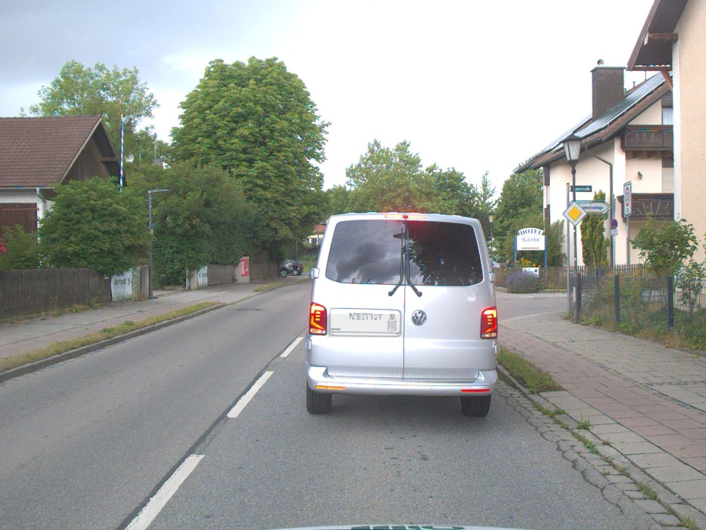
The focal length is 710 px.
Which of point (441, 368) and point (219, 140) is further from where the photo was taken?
point (219, 140)

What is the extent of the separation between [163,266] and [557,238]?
21425mm

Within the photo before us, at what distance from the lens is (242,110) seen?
149ft

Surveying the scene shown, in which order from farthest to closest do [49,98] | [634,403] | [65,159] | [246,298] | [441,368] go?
[49,98]
[65,159]
[246,298]
[634,403]
[441,368]

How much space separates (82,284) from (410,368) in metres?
15.7

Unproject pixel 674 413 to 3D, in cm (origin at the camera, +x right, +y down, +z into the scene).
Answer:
(318, 140, 698)

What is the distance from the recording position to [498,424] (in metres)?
6.35

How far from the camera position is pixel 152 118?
147 feet

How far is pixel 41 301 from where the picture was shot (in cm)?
1728

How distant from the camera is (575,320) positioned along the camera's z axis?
1662 centimetres

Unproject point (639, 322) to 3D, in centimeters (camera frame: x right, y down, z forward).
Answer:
(541, 103, 1334)

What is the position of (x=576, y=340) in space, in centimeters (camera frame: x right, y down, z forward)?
(403, 130, 1278)

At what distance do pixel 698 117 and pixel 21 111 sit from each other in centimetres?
4169

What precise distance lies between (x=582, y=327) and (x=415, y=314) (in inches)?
395

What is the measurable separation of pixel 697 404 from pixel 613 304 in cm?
770

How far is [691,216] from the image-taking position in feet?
55.0

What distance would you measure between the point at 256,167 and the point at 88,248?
81.0ft

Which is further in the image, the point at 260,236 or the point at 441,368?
the point at 260,236

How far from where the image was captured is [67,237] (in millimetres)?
20575

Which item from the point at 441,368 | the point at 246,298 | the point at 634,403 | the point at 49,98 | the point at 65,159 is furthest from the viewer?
the point at 49,98

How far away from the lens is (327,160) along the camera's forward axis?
50397 millimetres

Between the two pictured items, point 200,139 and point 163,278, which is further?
point 200,139

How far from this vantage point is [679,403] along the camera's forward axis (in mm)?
7425
